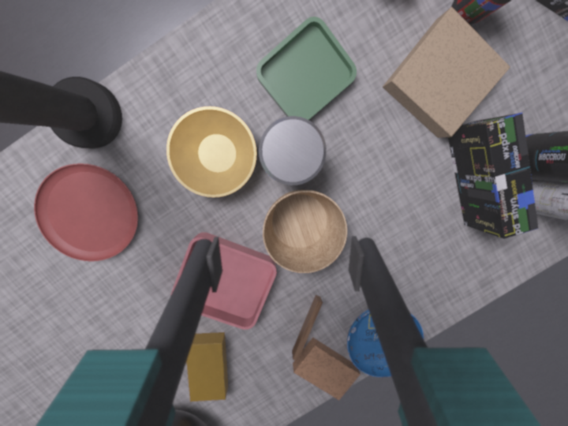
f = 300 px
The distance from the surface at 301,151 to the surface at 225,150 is 14.3cm.
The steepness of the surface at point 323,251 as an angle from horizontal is 80 degrees.
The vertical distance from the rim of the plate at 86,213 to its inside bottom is 0.9cm.
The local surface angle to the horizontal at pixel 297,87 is 0 degrees.
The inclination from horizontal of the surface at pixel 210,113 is 62 degrees.
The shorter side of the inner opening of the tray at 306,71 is 8.6cm.
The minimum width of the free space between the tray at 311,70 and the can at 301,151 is 0.4cm.
